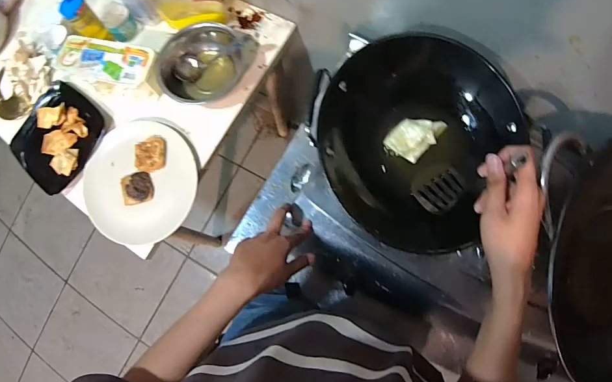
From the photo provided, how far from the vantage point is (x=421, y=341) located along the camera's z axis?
2.166 feet

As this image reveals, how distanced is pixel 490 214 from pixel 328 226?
28.5cm

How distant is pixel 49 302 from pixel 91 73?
46.07 inches

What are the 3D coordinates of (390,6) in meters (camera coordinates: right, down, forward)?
(0.151, -0.310, 0.623)

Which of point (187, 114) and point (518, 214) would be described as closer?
point (518, 214)

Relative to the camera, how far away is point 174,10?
74.9cm

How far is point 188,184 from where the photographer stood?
759 millimetres

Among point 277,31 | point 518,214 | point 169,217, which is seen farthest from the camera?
point 277,31

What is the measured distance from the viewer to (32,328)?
1.37m

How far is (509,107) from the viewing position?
0.55 m

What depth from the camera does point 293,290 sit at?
0.63 metres

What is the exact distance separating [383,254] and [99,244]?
1.30 metres

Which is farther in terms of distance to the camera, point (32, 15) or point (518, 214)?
point (32, 15)

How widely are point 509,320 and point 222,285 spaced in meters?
0.32

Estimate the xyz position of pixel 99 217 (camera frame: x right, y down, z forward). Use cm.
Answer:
(-40.9, 6.6, 73.0)

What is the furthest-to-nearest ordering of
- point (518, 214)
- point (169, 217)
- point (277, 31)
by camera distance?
point (277, 31)
point (169, 217)
point (518, 214)

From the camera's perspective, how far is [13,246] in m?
1.43

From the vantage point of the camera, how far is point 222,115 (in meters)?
0.80

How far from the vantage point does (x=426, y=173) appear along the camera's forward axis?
58.6cm

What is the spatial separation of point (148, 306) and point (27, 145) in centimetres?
86.9

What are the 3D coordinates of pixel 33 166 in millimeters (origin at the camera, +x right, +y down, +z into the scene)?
(-606, -35, 747)

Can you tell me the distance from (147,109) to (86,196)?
229 mm
